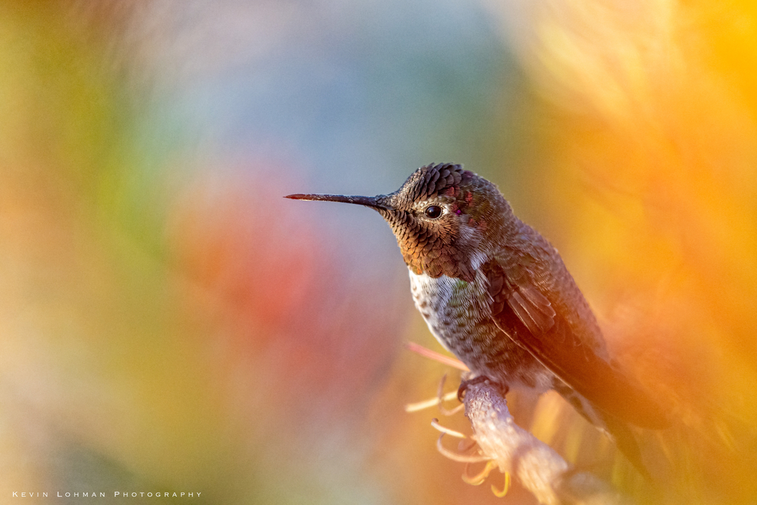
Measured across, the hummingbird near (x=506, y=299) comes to 2.7 cm.
